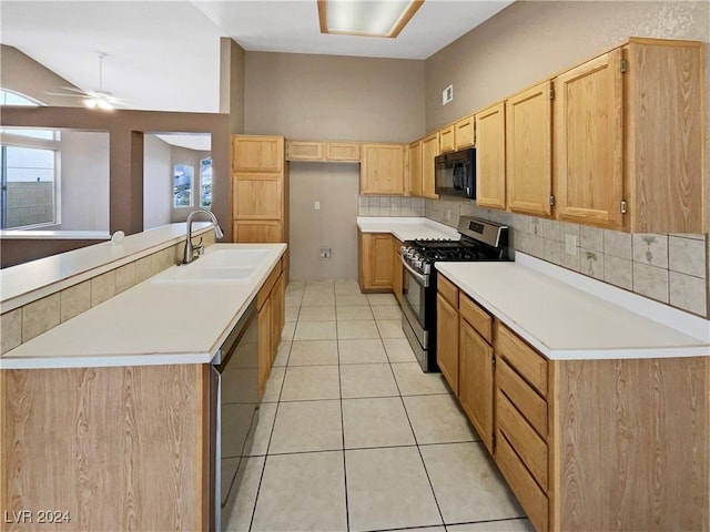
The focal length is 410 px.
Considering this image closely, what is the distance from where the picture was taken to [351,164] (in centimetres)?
607

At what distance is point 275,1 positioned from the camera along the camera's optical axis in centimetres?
403

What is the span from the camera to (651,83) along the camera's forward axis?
59.8 inches

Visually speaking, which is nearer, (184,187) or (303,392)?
(303,392)

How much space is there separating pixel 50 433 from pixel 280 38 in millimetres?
5065

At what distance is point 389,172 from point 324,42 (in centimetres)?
185

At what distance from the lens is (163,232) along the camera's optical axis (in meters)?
2.96

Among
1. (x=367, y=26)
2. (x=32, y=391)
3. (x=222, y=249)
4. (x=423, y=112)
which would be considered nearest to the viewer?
(x=32, y=391)

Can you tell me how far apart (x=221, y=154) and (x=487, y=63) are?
324 cm

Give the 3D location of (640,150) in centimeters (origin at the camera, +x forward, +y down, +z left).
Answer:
(152, -43, -107)

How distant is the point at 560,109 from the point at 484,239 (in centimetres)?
157

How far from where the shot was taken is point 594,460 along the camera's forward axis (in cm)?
145

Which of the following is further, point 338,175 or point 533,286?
point 338,175

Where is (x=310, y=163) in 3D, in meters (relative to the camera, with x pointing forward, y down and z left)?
(6.02, -1.52, 0.66)

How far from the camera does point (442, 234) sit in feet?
16.2

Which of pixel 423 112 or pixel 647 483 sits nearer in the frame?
pixel 647 483

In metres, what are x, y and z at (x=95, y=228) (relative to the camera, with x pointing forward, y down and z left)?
(8.26, -0.75, 5.26)

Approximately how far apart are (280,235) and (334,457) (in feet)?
11.3

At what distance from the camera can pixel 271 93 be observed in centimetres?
569

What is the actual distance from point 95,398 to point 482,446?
1.91 meters

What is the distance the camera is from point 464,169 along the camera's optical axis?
3336 millimetres

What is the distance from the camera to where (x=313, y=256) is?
6.20 m

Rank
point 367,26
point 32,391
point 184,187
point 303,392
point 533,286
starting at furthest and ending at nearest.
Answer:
point 184,187
point 367,26
point 303,392
point 533,286
point 32,391
